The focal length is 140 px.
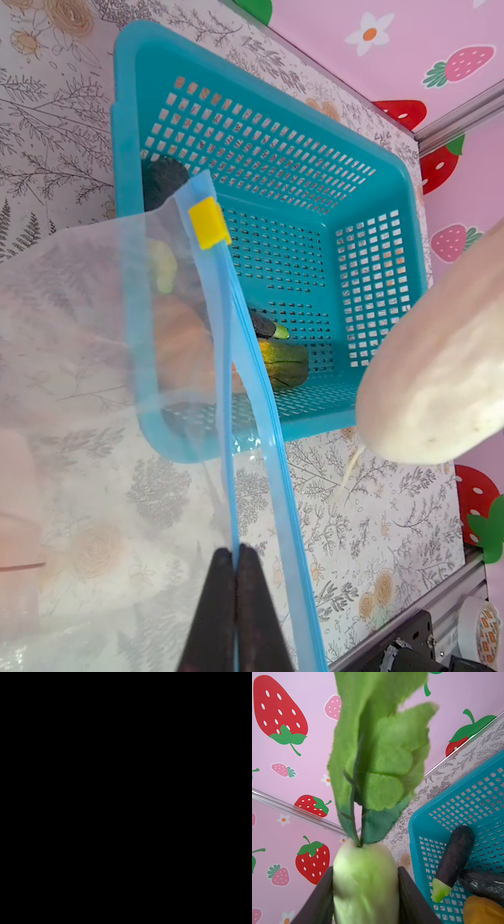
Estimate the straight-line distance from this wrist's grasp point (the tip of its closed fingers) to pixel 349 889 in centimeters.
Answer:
2.5

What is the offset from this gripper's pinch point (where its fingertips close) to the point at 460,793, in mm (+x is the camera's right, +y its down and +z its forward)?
(164, -56, 189)

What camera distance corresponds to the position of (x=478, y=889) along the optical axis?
0.818ft

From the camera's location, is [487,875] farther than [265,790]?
No

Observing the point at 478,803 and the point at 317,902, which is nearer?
the point at 317,902

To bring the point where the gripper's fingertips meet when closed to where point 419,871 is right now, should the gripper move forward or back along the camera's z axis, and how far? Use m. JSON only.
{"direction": "forward", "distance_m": 0.177}

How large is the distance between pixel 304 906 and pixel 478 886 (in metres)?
0.29

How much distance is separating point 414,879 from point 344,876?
38.3 centimetres

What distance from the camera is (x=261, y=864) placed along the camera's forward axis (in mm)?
554

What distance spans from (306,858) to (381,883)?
0.73 m

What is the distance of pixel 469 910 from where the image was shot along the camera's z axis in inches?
9.04

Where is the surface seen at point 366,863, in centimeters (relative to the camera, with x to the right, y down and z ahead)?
(-0.6, 3.3, 7.6)

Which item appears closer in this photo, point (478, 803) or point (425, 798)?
point (478, 803)

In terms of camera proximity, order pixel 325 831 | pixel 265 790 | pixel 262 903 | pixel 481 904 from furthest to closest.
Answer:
pixel 325 831 > pixel 265 790 > pixel 262 903 > pixel 481 904

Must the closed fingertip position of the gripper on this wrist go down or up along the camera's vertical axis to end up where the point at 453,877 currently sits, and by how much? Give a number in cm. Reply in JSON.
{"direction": "down", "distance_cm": 7.9}

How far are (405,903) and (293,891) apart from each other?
0.70m

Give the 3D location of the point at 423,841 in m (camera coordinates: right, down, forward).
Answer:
(0.098, 0.088, 0.321)

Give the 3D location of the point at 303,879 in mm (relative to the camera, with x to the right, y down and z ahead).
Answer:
(-336, 344, 620)

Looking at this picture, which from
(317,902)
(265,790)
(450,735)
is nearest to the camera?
(317,902)

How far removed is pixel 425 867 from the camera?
282 mm

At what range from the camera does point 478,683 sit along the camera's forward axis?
0.37 metres

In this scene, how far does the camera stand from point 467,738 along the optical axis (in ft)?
1.51

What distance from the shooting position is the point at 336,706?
0.41 m

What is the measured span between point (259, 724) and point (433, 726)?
0.57 metres

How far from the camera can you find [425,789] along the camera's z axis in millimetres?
506

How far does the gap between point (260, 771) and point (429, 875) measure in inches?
28.41

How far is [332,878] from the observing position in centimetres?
8.2
